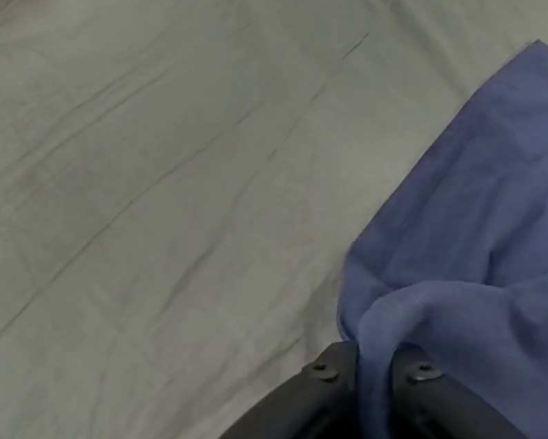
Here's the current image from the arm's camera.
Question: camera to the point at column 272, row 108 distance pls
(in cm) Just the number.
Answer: 24.9

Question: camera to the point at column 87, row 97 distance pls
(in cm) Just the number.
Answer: 24.5

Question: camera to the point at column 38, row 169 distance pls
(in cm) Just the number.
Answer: 21.4

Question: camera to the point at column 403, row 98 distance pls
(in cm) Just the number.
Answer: 26.4

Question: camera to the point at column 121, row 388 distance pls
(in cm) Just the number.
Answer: 16.1

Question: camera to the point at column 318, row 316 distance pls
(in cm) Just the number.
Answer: 18.3

